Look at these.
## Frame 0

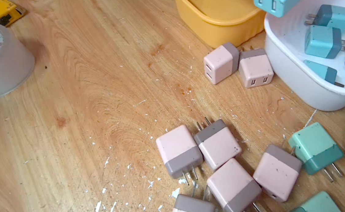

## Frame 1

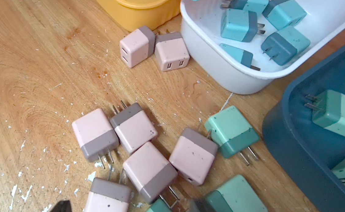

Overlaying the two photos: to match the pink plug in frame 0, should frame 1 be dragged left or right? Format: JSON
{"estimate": "right"}
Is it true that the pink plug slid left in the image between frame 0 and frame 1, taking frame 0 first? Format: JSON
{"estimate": "yes"}
